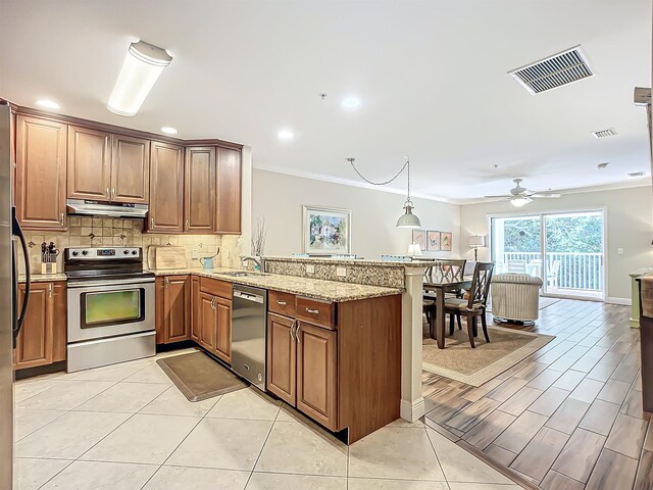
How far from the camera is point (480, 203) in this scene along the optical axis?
9.21 metres

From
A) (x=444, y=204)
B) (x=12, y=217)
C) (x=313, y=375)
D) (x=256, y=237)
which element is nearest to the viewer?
(x=12, y=217)

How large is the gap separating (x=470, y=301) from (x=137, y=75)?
3.80m

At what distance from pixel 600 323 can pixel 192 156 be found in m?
6.34

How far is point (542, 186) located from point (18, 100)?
8581 mm

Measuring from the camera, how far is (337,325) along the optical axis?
196 centimetres

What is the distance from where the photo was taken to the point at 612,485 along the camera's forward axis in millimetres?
1660

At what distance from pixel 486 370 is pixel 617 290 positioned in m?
5.83

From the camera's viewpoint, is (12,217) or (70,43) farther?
(70,43)

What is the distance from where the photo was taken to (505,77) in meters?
2.55

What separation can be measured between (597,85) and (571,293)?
256 inches

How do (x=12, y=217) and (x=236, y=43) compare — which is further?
(x=236, y=43)

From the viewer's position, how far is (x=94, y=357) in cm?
319

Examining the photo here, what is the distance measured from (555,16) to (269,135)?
2.84 meters

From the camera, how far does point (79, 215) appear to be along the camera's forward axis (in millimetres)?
3545

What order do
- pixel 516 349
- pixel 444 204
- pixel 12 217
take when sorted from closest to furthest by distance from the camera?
pixel 12 217 < pixel 516 349 < pixel 444 204

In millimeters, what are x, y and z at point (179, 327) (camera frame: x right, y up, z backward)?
(-1648, -918, -3719)

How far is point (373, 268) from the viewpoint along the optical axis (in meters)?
2.48

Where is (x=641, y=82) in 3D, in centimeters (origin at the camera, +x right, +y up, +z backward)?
(246, 127, -260)

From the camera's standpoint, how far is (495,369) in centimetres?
319

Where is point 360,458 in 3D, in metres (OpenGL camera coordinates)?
(0.19, -1.20, -1.87)

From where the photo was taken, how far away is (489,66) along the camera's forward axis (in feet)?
7.89

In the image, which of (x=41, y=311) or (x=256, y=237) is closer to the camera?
(x=41, y=311)
